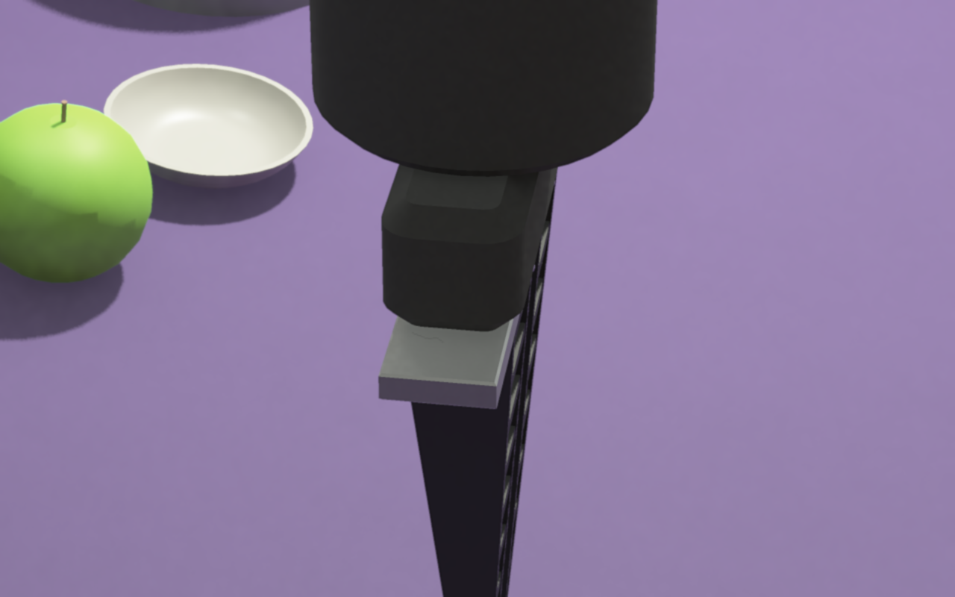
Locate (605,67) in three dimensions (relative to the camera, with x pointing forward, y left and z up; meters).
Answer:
(0.528, -0.024, 0.043)

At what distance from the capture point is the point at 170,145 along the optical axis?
53.74 inches

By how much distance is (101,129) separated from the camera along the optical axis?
48.84 inches

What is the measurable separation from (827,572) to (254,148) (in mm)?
375

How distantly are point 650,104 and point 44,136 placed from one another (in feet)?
2.35

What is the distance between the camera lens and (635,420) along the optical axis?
1.24m

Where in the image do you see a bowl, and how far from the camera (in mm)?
(211, 124), 1386 mm

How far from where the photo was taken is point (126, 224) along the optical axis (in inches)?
48.77

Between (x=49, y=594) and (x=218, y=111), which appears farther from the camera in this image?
(x=218, y=111)

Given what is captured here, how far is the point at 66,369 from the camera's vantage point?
3.993 ft

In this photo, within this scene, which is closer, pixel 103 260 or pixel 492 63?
pixel 492 63

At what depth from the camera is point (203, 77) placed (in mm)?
1392

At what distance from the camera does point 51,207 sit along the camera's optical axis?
121.9cm

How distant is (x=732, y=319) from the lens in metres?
1.31

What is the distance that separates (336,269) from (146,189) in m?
0.10

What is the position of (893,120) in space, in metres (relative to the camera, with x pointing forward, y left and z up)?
(1.481, -0.219, 0.094)

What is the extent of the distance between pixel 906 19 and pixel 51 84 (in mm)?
485
